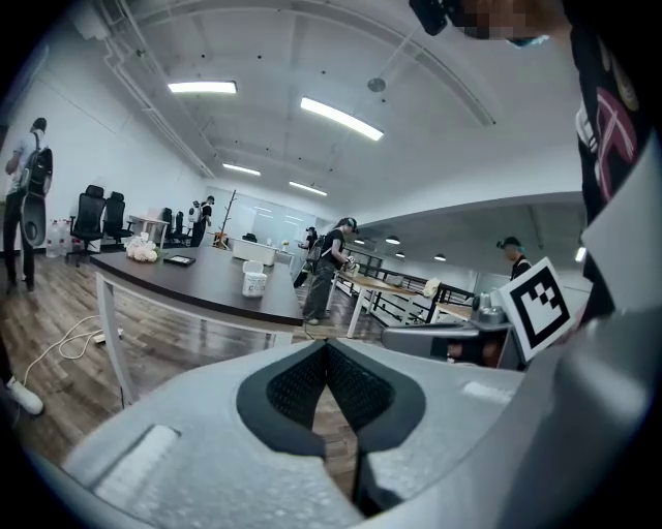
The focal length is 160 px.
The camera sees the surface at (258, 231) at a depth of 5.04 metres.
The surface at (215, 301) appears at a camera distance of 0.37 metres.
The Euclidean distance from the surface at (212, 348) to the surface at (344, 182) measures 5.49 metres.
